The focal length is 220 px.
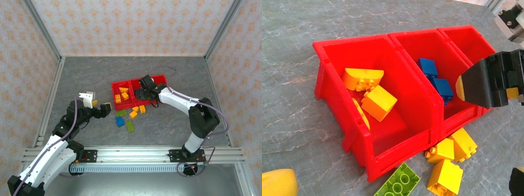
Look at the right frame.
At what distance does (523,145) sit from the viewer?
434 mm

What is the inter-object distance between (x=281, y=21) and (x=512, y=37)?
36.8 cm

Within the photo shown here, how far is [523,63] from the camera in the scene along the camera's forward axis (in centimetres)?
23.7

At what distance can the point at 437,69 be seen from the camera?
423 millimetres

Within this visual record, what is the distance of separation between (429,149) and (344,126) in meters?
0.131

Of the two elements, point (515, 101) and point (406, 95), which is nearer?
point (406, 95)

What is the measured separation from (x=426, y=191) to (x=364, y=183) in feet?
0.292

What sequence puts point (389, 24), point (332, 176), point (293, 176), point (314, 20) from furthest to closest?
point (389, 24) → point (314, 20) → point (332, 176) → point (293, 176)

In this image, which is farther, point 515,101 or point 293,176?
point 515,101

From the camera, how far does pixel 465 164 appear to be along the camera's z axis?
353 mm

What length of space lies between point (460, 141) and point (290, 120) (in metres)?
0.248

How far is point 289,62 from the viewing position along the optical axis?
34.0 centimetres

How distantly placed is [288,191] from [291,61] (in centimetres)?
29.3

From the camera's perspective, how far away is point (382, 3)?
545 millimetres

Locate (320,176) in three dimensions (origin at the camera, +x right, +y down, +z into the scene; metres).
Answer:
(-0.087, 0.094, 0.263)

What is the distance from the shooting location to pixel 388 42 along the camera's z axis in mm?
331

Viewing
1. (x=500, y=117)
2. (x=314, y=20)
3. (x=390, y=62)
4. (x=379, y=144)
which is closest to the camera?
(x=379, y=144)

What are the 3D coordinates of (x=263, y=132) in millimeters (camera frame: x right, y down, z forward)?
(-158, 42, 268)

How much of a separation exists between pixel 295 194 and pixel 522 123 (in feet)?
1.658

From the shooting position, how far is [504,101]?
0.249m

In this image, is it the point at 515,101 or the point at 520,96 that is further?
the point at 515,101

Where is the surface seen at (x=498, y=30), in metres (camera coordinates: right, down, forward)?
(0.364, -0.234, 0.736)

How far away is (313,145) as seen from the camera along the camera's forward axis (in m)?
0.281
